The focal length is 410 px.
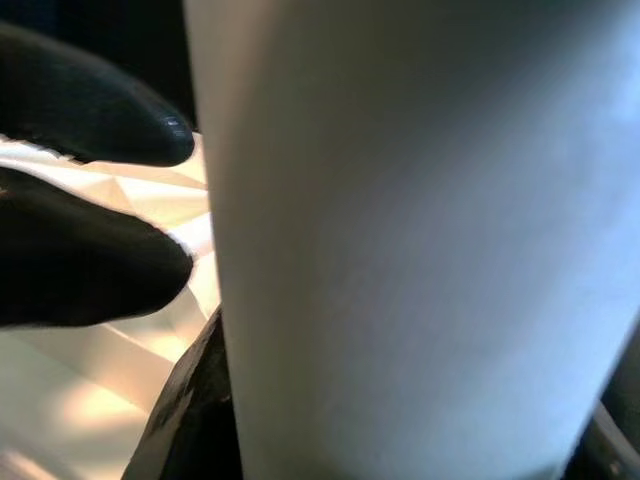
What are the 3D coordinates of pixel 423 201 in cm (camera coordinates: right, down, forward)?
(1.2, -0.4, 4.8)

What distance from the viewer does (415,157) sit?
0.046 m

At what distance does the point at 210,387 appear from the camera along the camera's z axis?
0.066 metres

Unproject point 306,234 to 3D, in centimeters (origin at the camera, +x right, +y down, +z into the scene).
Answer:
(-0.2, 0.0, 5.1)

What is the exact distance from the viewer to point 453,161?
0.153 feet

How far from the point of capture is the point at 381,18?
0.043 metres

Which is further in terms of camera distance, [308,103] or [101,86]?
[101,86]

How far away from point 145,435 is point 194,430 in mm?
10

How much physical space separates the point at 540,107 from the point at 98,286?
0.072 meters

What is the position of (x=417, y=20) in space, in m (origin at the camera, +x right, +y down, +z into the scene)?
(0.010, -0.022, 0.042)

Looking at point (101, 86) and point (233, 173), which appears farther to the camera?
point (101, 86)

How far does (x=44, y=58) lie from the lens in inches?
3.59

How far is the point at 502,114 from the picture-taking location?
4.5 cm

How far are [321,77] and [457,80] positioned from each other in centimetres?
1.5

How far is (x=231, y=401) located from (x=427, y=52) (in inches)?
2.21

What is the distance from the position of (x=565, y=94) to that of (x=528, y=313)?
0.027 metres

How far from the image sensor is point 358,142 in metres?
0.046

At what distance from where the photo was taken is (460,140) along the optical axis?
46mm

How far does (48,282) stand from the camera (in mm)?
66

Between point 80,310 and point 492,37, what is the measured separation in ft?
0.246
